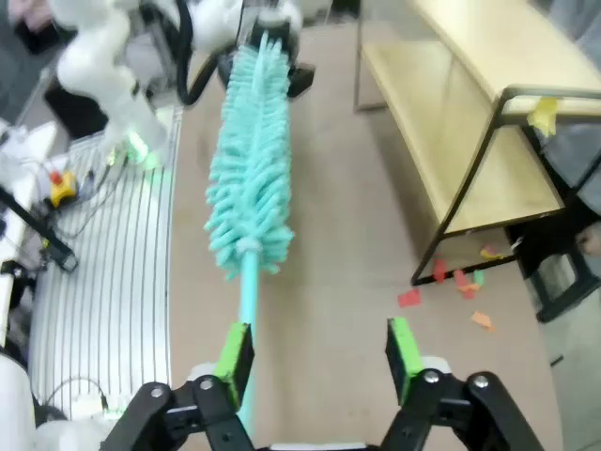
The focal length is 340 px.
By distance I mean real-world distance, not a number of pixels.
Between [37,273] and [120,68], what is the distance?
1.964 feet

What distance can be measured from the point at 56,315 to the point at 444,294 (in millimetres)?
869

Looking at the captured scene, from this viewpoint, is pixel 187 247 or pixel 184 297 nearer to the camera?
pixel 184 297

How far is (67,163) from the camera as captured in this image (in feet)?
3.06

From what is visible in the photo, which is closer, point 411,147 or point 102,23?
point 411,147

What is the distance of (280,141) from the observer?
0.989ft

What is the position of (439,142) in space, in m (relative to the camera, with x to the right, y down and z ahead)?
(0.195, -0.125, 0.433)

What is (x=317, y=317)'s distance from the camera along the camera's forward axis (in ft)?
1.65

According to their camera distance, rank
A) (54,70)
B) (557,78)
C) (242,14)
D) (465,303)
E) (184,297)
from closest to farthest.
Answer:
(557,78), (242,14), (465,303), (184,297), (54,70)

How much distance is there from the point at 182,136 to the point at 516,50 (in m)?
0.67

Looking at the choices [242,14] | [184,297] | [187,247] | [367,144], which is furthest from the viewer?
[367,144]

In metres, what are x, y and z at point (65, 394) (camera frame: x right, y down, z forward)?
(-0.543, 0.377, 0.588)

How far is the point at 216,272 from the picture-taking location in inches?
21.77

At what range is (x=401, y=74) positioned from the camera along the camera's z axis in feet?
1.66

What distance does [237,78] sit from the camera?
0.35m

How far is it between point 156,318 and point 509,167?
0.71 meters

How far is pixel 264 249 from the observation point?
27.7cm

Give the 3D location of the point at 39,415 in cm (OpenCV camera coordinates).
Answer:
(-61.6, 43.6, 54.5)

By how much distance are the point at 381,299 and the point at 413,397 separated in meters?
0.42

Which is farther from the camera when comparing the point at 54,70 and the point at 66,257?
the point at 54,70

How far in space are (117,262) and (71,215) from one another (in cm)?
26.4

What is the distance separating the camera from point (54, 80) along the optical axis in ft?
5.69

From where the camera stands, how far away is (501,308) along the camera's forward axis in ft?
1.54
